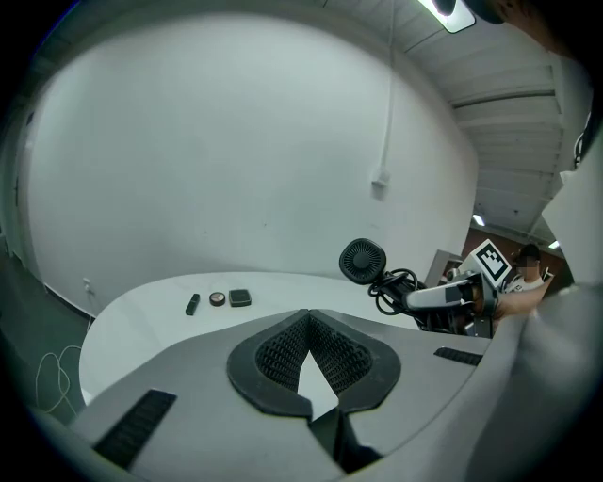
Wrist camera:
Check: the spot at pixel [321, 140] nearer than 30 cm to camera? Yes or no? No.
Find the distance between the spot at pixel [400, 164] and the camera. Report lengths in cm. Close to 69.2 cm.
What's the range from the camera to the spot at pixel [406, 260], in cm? Somewhere near 93.7 cm.
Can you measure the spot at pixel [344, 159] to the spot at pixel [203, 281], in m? Somewhere around 0.789 m.
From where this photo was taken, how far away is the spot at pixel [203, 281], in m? Maybe 0.459 m.
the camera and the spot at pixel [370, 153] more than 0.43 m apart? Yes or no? Yes.
